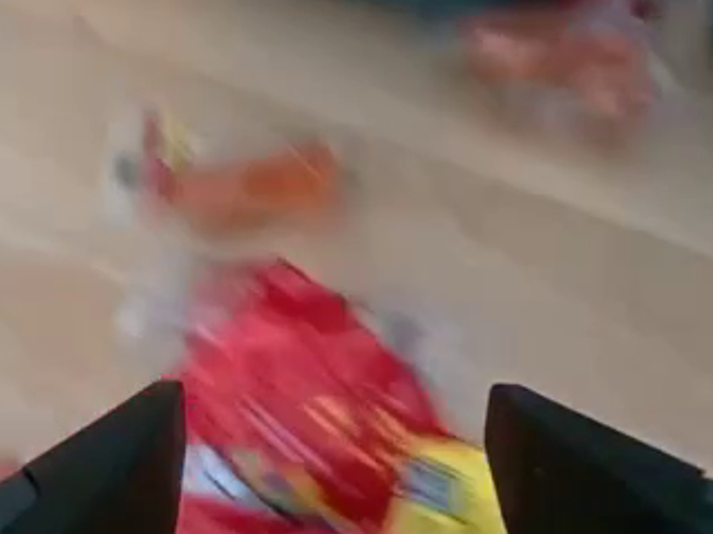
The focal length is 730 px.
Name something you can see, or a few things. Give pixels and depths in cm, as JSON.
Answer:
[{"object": "red packet", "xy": [291, 430], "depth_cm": 14.7}]

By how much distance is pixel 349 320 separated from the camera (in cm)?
16.0

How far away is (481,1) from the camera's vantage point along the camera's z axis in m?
0.208

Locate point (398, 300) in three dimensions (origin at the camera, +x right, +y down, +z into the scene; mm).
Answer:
(10, 8, 181)

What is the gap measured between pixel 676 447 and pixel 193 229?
0.412 ft

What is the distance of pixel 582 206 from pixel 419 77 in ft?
0.195

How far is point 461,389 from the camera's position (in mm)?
169

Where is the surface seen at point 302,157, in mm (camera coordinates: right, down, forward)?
(-15, -30, 196)

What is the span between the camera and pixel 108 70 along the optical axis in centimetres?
22.3

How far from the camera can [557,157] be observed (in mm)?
196

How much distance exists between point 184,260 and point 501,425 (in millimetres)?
110

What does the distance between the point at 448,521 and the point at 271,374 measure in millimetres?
47

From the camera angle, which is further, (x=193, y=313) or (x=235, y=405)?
(x=193, y=313)

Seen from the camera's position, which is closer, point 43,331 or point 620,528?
point 620,528

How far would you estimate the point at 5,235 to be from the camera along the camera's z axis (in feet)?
0.646

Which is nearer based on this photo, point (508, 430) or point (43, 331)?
point (508, 430)

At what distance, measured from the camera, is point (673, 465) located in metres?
0.081

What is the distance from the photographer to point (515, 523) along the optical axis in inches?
3.90
